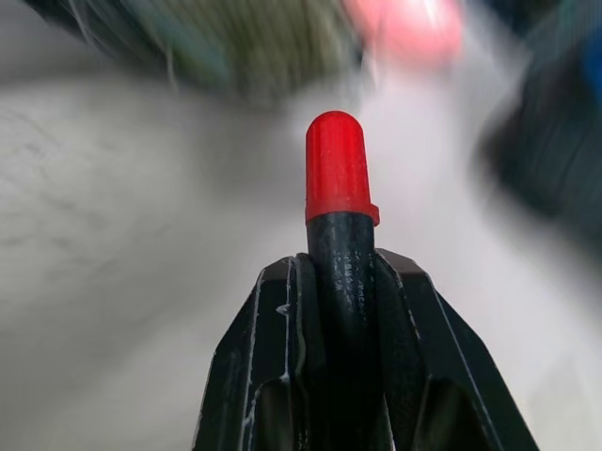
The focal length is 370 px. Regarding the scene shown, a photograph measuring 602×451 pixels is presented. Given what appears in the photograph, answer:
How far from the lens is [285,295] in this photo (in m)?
0.073

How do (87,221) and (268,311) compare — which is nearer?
(268,311)

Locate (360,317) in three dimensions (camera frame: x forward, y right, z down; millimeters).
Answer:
(78, 13, 19)

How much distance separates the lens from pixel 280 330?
6.4 cm

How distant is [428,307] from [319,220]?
3.5 cm

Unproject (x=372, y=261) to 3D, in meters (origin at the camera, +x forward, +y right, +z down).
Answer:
(0.087, 0.018, 0.008)

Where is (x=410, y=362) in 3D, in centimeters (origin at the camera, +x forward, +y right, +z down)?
(6.1, 1.9, 2.2)

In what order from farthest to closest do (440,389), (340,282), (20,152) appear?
(20,152), (340,282), (440,389)

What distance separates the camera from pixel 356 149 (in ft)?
0.327

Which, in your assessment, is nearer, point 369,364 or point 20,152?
point 369,364

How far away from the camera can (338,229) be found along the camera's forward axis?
8.8 centimetres

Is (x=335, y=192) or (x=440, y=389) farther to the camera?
(x=335, y=192)

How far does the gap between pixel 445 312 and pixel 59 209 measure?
0.163 metres

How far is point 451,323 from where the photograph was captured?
0.065m

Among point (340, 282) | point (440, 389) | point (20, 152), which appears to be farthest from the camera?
point (20, 152)

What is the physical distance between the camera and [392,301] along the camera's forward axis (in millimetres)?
72

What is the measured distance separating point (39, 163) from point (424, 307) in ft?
0.578

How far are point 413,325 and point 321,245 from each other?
0.032m

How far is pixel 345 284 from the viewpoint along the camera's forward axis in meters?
0.082

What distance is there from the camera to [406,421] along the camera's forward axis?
0.062m

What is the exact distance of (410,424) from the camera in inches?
2.39
